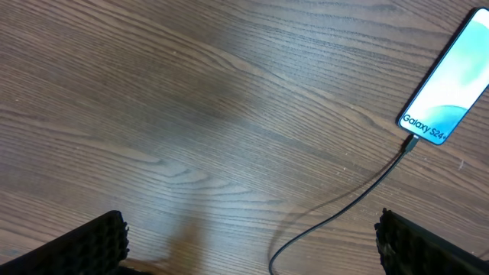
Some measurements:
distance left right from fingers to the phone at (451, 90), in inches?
10.3 in right
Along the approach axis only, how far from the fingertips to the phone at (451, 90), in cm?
23.5 cm
